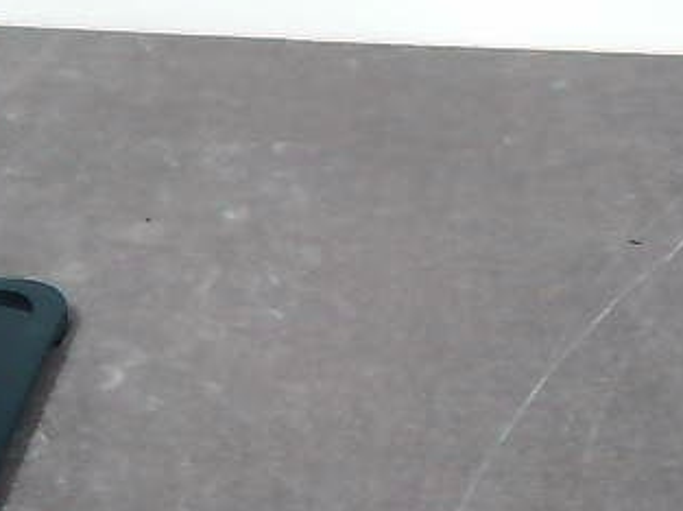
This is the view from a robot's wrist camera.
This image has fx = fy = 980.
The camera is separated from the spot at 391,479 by 30.7 centimeters.
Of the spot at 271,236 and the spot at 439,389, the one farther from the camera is the spot at 271,236.
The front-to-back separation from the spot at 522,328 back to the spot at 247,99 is 21.1 centimeters.
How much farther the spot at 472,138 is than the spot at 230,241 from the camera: 12.0 centimeters.
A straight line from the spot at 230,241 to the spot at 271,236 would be 1.9 centimeters long.
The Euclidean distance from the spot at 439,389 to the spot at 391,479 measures 5.3 centimeters.
